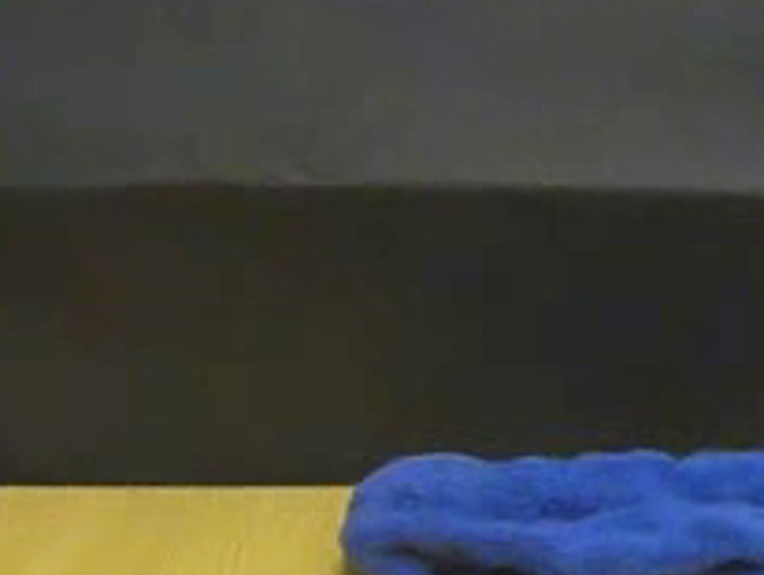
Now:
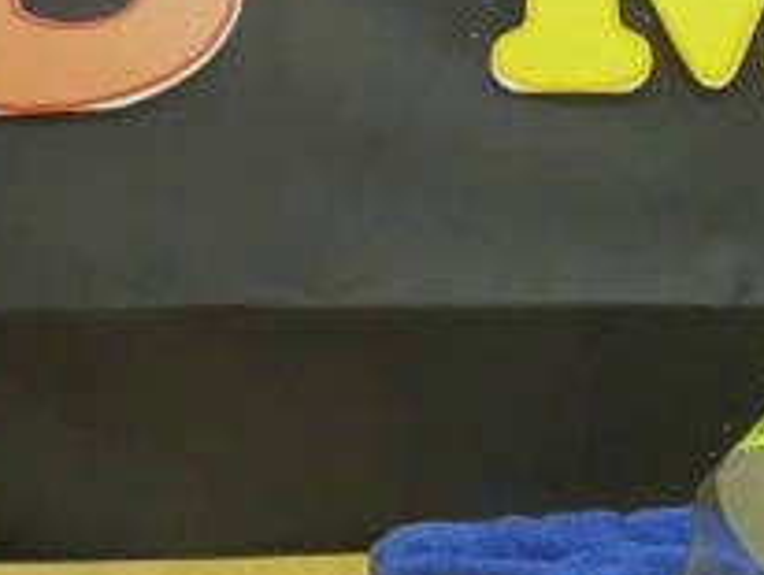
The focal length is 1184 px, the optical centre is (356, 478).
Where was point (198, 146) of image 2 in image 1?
out of view
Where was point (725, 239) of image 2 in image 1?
out of view
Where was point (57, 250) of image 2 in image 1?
[5, 124]
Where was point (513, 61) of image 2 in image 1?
out of view
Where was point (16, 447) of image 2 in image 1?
out of view
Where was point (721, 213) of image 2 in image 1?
out of view
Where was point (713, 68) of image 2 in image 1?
out of view
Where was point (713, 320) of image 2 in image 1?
out of view
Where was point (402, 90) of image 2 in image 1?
out of view
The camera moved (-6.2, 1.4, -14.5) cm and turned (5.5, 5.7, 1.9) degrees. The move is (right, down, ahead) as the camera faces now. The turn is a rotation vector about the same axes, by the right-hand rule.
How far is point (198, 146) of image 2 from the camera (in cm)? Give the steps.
In image 1: out of view, so can't triangulate
Estimated depth ≈ 73.6 cm
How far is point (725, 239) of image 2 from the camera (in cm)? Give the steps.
In image 1: out of view, so can't triangulate
Estimated depth ≈ 73.7 cm
